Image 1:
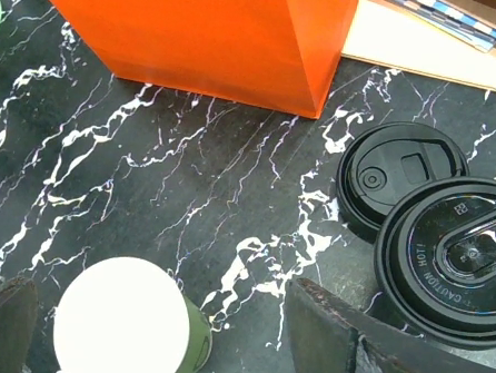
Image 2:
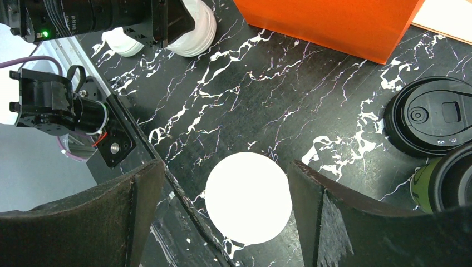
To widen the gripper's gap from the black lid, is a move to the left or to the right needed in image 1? left
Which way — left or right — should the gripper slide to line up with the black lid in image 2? right
